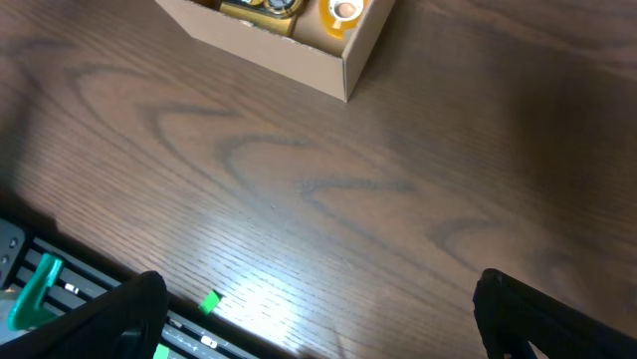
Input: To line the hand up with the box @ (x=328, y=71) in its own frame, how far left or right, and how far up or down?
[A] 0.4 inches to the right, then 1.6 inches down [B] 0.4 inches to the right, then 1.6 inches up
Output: B
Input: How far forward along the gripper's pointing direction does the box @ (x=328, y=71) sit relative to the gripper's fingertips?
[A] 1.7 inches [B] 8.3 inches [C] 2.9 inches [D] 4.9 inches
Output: B
